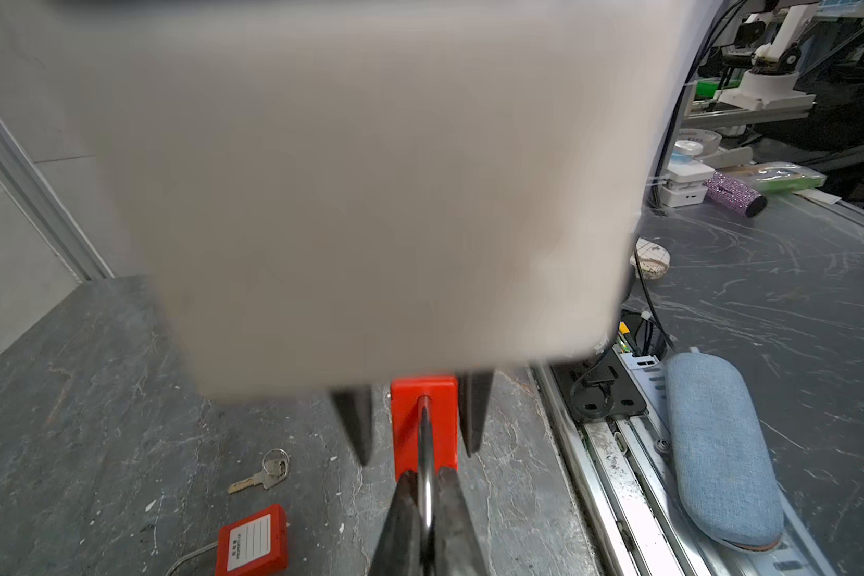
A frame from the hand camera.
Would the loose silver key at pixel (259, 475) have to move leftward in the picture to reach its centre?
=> no
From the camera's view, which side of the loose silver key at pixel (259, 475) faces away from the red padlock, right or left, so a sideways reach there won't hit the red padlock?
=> left
